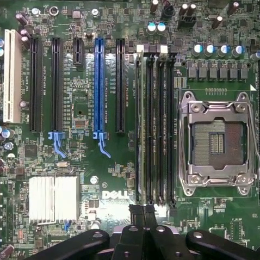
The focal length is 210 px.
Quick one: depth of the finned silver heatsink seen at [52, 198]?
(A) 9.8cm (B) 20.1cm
(B) 20.1cm
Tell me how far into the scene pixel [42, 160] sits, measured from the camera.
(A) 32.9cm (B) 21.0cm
(B) 21.0cm
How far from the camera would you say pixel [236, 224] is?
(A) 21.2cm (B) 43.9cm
(A) 21.2cm
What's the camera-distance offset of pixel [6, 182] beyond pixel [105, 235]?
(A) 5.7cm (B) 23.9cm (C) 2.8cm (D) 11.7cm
(D) 11.7cm
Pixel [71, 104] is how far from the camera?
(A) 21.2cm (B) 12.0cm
(A) 21.2cm
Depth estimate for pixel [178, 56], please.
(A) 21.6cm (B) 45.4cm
(A) 21.6cm
